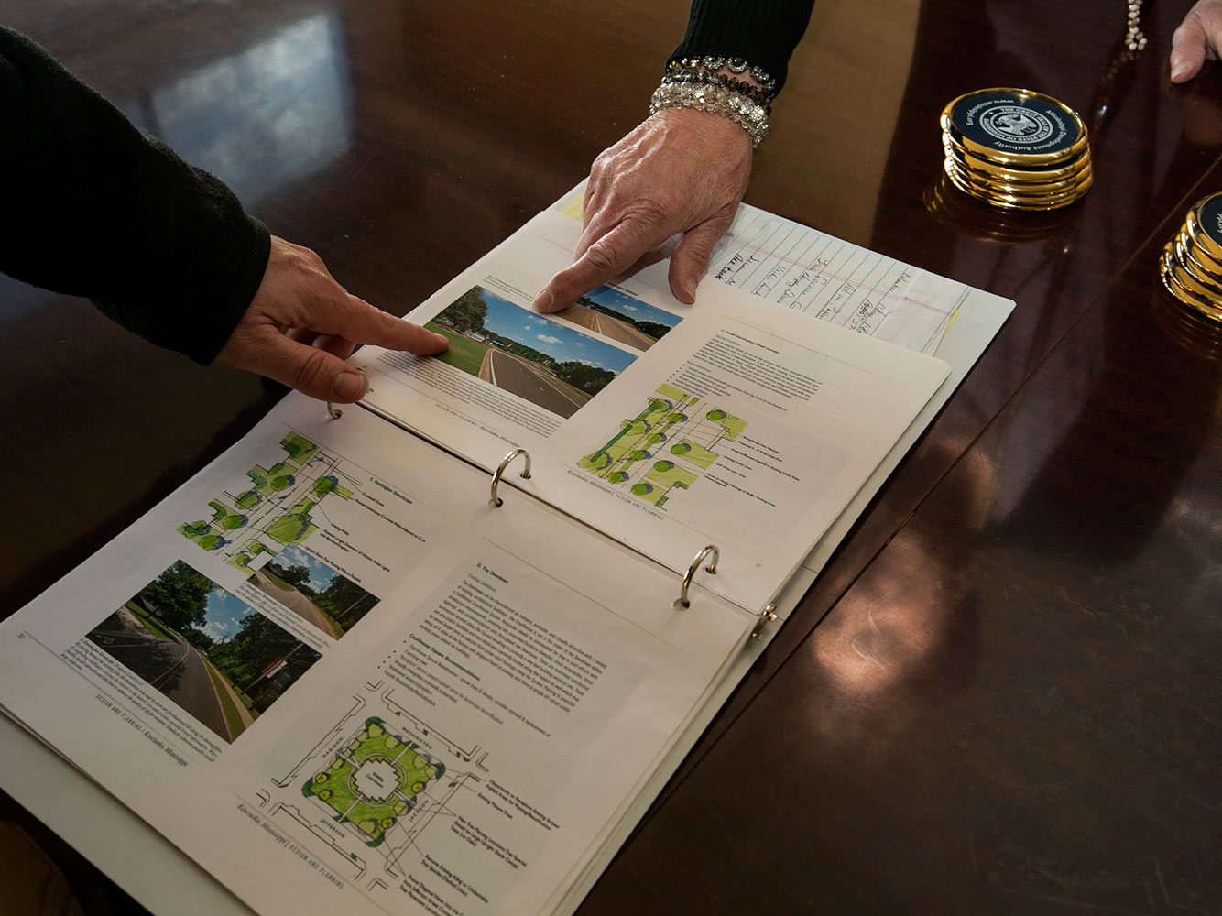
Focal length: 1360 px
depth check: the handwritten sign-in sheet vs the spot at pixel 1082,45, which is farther Depth comparison of the handwritten sign-in sheet and the spot at pixel 1082,45: the farther is the spot at pixel 1082,45.
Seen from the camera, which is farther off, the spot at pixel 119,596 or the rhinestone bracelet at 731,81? Of the two, the spot at pixel 119,596 and the rhinestone bracelet at 731,81, the farther is the rhinestone bracelet at 731,81.
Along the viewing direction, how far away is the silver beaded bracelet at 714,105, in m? Looking through the camera, the silver beaded bracelet at 714,105 is about 0.794 m away.
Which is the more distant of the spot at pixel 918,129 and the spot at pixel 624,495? Of the spot at pixel 918,129 and the spot at pixel 624,495, the camera is farther from the spot at pixel 918,129.
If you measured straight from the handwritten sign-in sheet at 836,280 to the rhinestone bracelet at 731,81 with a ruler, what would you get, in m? From the handwritten sign-in sheet at 836,280 to the rhinestone bracelet at 731,81 it is 0.150 m.
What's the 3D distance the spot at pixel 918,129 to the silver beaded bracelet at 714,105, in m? The distance of the spot at pixel 918,129 from the silver beaded bracelet at 714,105 is about 0.139 m.
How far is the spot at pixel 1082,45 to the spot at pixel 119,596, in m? The distance of the spot at pixel 1082,45 from the spot at pixel 119,596 is about 0.706 m.
